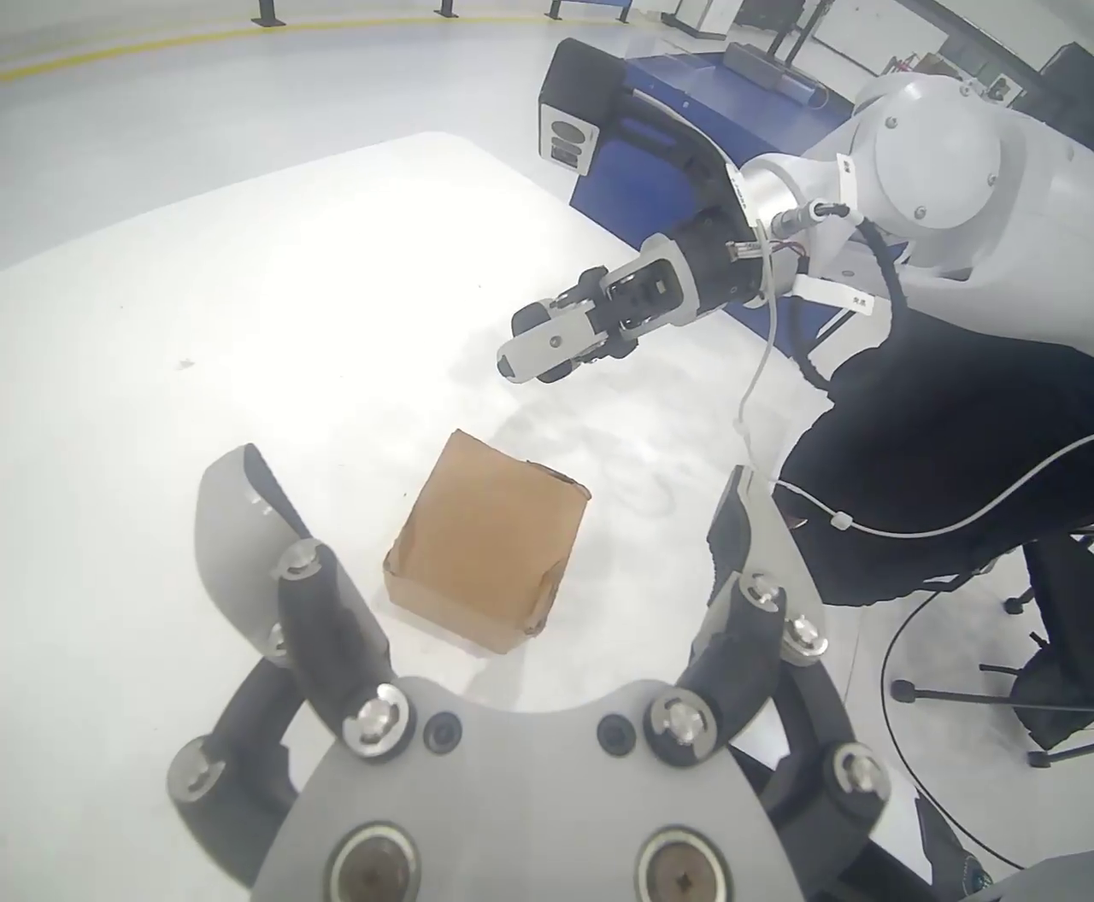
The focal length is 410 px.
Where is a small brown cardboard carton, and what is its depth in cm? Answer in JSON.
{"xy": [480, 553], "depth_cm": 19.2}
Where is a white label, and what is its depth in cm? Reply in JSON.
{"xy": [826, 292], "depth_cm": 18.4}
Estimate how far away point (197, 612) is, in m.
0.214
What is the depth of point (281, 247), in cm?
36.5
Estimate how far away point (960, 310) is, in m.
0.220
